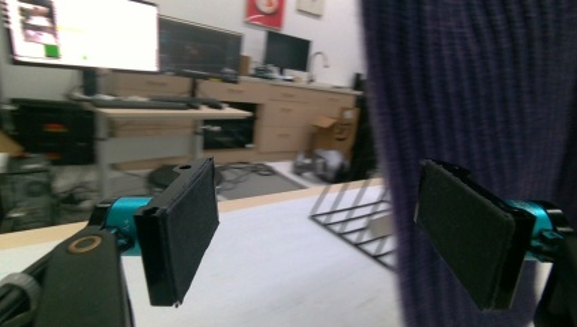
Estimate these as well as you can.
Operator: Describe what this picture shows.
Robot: Two black gripper pads are over a white table with a dark wire rack and a purple ribbed cloth, with desks, monitors and cabinets in the room behind.
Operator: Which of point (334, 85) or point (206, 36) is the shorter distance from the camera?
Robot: point (206, 36)
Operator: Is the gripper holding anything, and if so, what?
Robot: A dark purple ribbed fabric hangs by the right jaw, but nothing is clamped between the two open jaws.
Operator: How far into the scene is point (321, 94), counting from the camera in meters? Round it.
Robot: approx. 3.4 metres
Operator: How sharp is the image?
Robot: Rather blurry, especially the background
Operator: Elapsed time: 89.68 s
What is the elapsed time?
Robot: 89.68 s
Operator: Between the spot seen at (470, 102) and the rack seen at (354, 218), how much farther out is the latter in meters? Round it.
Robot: approx. 0.3 metres
